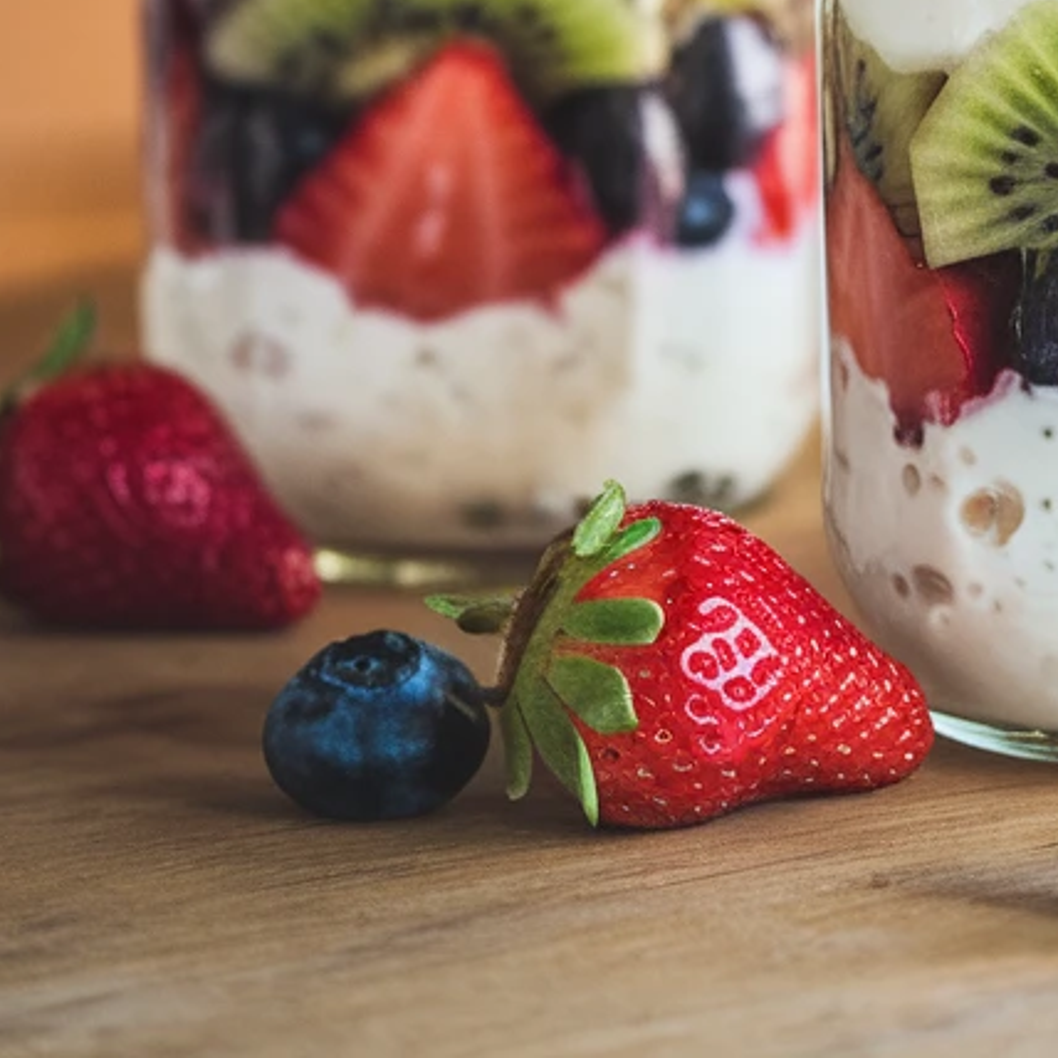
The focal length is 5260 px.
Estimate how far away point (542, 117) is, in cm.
55.2
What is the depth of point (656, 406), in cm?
56.2
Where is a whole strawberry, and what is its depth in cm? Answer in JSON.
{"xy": [688, 673], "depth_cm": 46.2}
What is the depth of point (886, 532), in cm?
48.9
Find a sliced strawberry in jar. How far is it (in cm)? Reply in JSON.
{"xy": [443, 196], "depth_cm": 55.0}
